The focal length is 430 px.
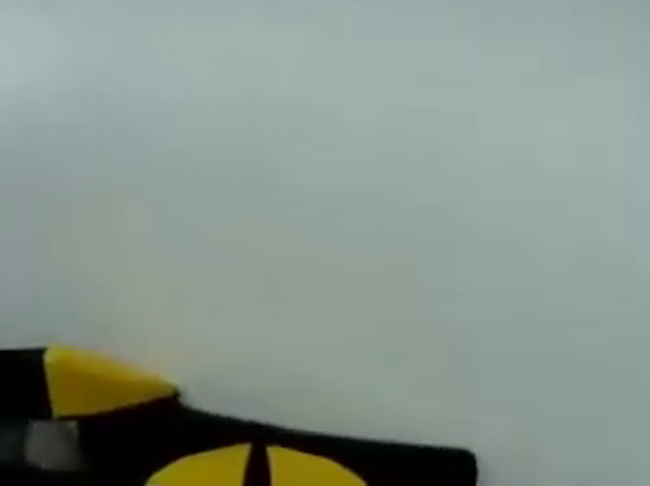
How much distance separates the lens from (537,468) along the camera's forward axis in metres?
0.115

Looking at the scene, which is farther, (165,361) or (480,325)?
(165,361)

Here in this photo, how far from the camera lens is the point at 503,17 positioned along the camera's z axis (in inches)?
5.16

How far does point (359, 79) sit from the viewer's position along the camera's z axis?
0.470 feet

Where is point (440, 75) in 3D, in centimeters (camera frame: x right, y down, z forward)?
(4.1, -5.6, 13.6)

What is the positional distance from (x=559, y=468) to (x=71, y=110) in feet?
0.850

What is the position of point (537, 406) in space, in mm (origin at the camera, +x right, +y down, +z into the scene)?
(70, 51, 118)

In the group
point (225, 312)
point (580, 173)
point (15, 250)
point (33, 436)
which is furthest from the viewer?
point (15, 250)

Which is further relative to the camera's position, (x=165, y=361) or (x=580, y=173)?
(x=165, y=361)

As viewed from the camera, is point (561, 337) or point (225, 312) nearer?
point (561, 337)

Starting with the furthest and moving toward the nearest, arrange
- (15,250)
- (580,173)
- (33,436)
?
(15,250), (580,173), (33,436)

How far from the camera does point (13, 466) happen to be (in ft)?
0.318

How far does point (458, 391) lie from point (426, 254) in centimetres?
4.5

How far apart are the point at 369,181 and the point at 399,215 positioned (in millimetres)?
15

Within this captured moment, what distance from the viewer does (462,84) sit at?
134 millimetres

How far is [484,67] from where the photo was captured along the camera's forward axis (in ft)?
0.433

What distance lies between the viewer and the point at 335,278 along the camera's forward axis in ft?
0.457

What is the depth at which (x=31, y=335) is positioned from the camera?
0.173 metres

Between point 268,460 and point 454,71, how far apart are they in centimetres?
13.1

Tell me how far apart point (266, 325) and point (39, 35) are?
22.6 cm

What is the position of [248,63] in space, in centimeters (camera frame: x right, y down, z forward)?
(-2.8, -7.0, 15.6)

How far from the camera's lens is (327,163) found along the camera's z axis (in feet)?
0.472

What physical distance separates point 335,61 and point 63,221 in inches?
5.56
